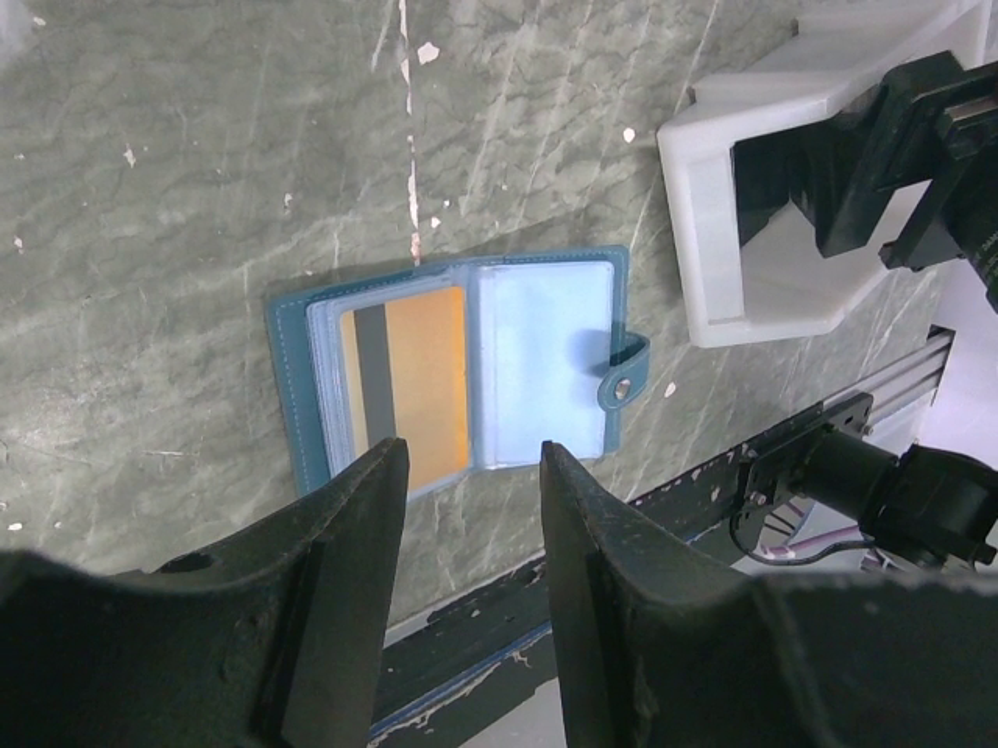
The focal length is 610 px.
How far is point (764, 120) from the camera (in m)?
0.256
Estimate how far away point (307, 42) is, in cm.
19.3
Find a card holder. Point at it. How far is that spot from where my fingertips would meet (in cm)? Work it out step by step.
Where the fingertips would meet: at (502, 455), depth: about 14.9 cm
Card holder: at (479, 359), depth: about 26.6 cm
Ahead = object depth - fingertip depth = 26.6 - 14.9 = 11.7 cm
Right of the fingertips: about -0.9 cm
Down from the fingertips: about -2.7 cm
Distance = sqrt(ahead^2 + right^2 + down^2) = sqrt(11.7^2 + (-0.9)^2 + (-2.7)^2) = 12.0 cm
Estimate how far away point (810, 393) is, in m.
0.506
